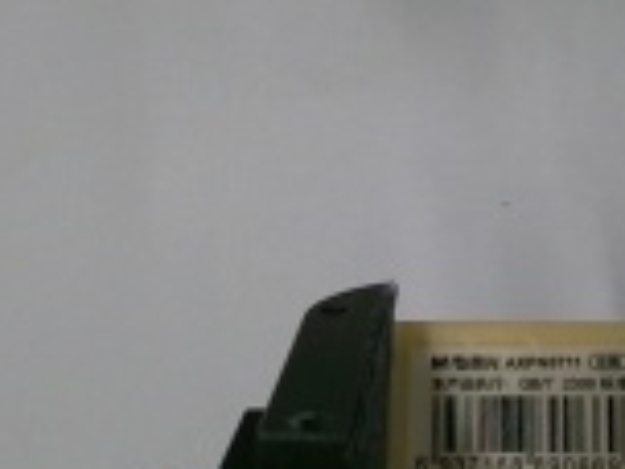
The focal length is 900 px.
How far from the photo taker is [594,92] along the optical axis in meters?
0.198

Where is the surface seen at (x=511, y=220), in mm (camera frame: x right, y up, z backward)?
(44, 3, -191)

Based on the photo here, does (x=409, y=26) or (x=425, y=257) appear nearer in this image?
(x=425, y=257)

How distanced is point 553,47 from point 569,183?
0.114 feet

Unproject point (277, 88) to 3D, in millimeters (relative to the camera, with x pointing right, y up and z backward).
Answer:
(-7, 34, -216)

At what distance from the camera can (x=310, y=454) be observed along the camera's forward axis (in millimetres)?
70

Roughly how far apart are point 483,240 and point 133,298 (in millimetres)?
78

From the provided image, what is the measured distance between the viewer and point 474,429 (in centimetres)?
8.4

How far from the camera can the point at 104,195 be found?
215 millimetres

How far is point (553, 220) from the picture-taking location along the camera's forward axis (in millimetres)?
189

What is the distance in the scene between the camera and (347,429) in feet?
0.232

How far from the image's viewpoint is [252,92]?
0.217 metres

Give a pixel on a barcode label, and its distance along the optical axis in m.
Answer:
(524, 417), 0.083 m

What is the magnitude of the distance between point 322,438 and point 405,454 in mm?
20

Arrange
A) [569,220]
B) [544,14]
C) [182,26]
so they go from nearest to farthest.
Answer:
[569,220]
[544,14]
[182,26]

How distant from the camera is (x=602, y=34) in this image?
0.666 ft

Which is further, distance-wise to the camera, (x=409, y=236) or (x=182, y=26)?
(x=182, y=26)

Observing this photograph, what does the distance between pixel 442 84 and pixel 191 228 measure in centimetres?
6.6
